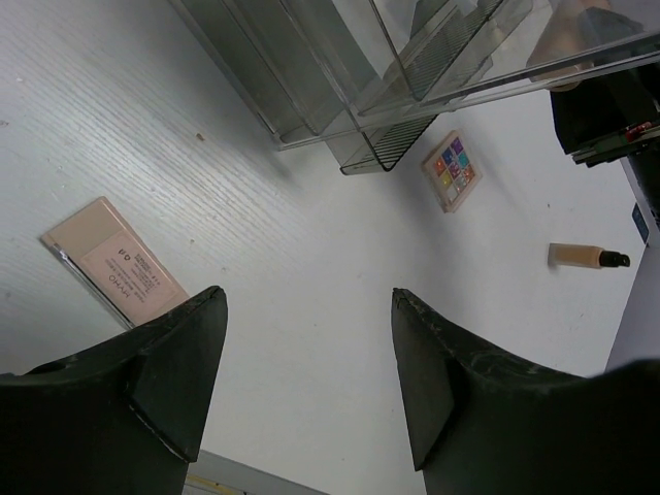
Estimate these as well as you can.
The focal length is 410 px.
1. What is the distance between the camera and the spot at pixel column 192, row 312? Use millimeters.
About 113 mm.
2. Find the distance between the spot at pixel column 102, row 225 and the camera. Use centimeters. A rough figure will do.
Roughly 27 cm.
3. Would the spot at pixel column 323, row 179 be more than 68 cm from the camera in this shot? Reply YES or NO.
NO
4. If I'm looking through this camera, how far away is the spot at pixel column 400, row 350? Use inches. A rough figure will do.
5 in or so.
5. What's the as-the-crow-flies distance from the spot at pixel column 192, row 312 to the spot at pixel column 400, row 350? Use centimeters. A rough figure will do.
My estimate is 7 cm.
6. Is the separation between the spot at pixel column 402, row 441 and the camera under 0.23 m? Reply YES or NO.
NO
